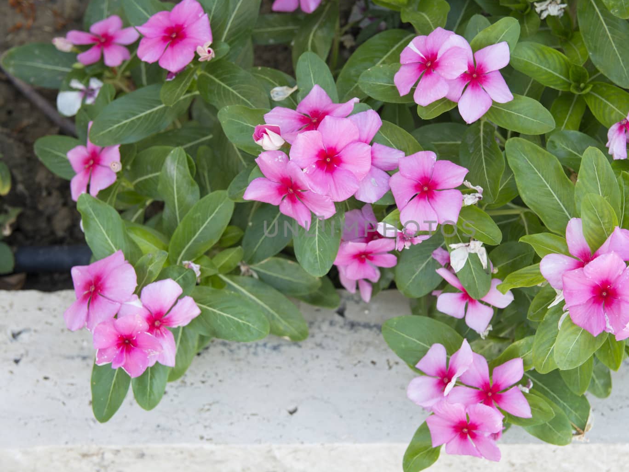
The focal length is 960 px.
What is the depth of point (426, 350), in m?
0.56
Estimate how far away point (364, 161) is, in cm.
48.1
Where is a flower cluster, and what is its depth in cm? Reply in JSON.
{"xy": [624, 283], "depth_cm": 44.3}
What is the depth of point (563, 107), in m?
0.57
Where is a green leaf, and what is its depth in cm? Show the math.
Position in the image: (134, 117)
Endpoints: (90, 135), (190, 93)
Apparent span = sqrt((190 - 90)**2 + (135 - 93)**2) = 108 px
True span ~ 6.7 cm
Distance from the camera = focal length * true span / apparent span = 960 * 6.7 / 108 = 59.6 cm
